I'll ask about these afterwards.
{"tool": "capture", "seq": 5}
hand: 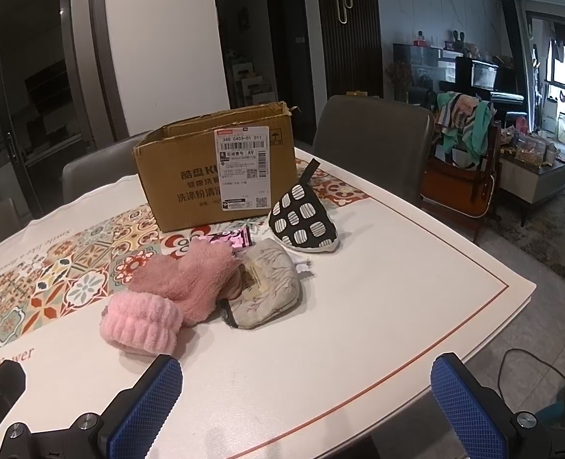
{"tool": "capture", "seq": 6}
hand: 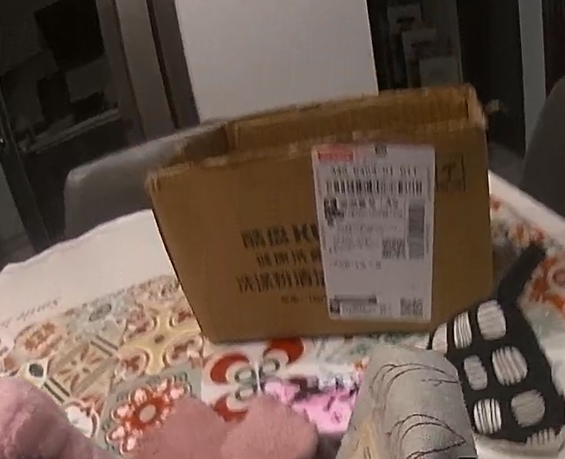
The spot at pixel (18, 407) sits 134 millimeters from the camera.
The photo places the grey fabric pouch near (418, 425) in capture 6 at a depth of 123 millimeters.
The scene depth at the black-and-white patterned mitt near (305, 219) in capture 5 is 354 millimeters.
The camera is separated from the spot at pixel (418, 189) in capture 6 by 287 millimeters.
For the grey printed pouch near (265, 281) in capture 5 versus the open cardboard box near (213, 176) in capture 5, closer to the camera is the grey printed pouch.
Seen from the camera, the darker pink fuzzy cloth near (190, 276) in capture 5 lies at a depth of 309 millimeters.
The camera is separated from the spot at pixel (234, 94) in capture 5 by 3783 millimeters.
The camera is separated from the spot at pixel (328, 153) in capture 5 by 743 millimeters.
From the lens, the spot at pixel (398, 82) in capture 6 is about 3849 millimeters away.
